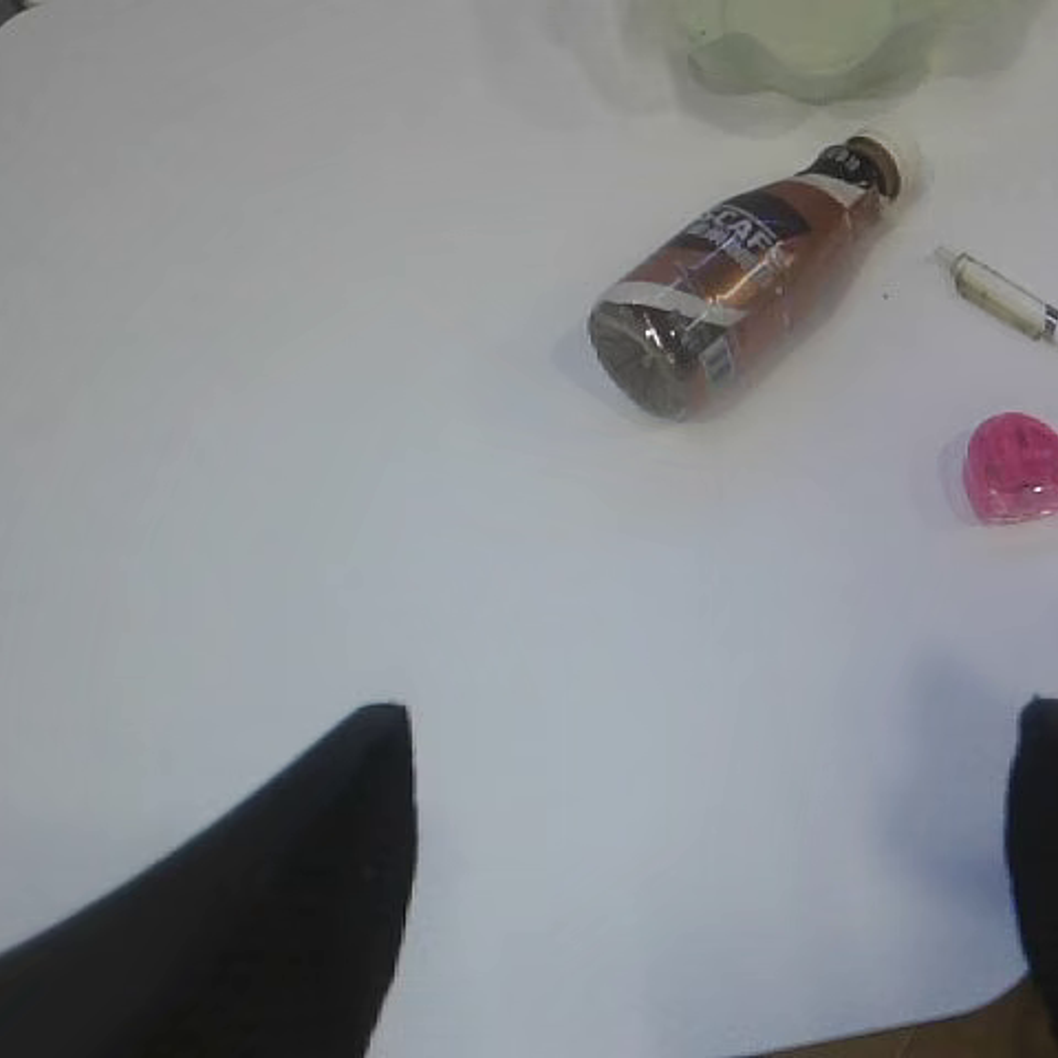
### From this photo, how wide is the coffee bottle?
6.2 centimeters

### Let me know the depth of the pink sharpener.
40.6 centimeters

### how long the coffee bottle in real life
15.6 centimeters

### Estimate the camera's range to the coffee bottle.
41.4 centimeters

